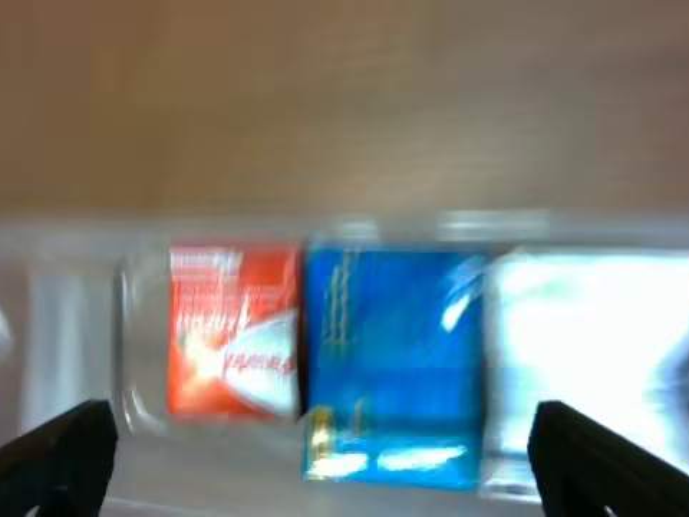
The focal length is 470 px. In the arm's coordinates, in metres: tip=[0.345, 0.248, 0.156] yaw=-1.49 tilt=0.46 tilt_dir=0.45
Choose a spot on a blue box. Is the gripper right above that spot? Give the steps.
Blue box: pixel (395, 300)
Spot straight below the gripper: (366, 329)
Error right in the picture ≈ 0.014 m
Error up in the picture ≈ 0.015 m
Picture right, in the arm's axes = (cos(yaw), sin(yaw)) = (cos(-1.49), sin(-1.49)) = (0.081, -0.997)
Picture up, in the arm's axes = (-sin(yaw), cos(yaw)) = (0.997, 0.081)
Move = error right * picture right + error up * picture up = 0.014 * (0.081, -0.997) + 0.015 * (0.997, 0.081) = (0.016, -0.013) m
Goal = tip + move = (0.345, 0.248) + (0.016, -0.013) = (0.361, 0.235) m
Distance to move = sqrt(0.016^2 + (-0.013)^2) = 0.021 m
Lined up (within 0.02 m)? 0.021 >= 0.02, so no
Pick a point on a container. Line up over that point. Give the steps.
Container: pixel (63, 286)
Spot straight below the gripper: (366, 329)
Error right in the picture ≈ -0.202 m
Error up in the picture ≈ 0.015 m
Picture right, in the arm's axes = (cos(yaw), sin(yaw)) = (cos(-1.49), sin(-1.49)) = (0.081, -0.997)
Picture up, in the arm's axes = (-sin(yaw), cos(yaw)) = (0.997, 0.081)
Move = error right * picture right + error up * picture up = -0.202 * (0.081, -0.997) + 0.015 * (0.997, 0.081) = (-0.001, 0.203) m
Goal = tip + move = (0.345, 0.248) + (-0.001, 0.203) = (0.344, 0.451) m
Distance to move = sqrt((-0.001)^2 + 0.203^2) = 0.203 m
Lined up before moving (within 0.02 m)? 0.203 >= 0.02, so no
